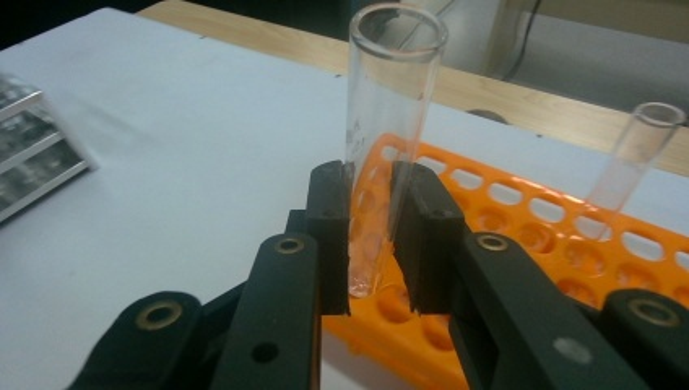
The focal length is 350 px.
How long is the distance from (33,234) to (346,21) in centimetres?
148.6

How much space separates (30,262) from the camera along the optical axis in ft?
0.775

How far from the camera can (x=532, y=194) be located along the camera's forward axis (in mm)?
195

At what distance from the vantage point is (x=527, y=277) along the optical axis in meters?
0.063

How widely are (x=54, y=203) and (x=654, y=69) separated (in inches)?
83.09

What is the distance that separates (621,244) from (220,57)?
1.336 ft

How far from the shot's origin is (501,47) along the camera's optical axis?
4.623ft

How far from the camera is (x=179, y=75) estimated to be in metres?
0.383

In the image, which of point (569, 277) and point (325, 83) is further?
point (325, 83)

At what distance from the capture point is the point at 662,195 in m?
0.253

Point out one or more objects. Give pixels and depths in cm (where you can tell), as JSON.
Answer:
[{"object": "orange tube rack", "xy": [502, 212], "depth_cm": 18.9}, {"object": "clear glass test tube", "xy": [390, 122]}]

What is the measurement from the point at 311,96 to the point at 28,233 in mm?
250

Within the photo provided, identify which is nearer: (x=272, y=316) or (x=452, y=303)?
(x=272, y=316)

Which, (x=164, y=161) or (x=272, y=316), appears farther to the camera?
(x=164, y=161)

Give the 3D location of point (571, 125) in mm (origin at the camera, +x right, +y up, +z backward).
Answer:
(219, 66, -338)

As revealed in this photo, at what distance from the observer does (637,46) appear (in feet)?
5.474

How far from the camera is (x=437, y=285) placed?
82 mm

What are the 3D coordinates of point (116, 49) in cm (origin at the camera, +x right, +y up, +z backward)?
(-27.8, 17.7, -42.8)
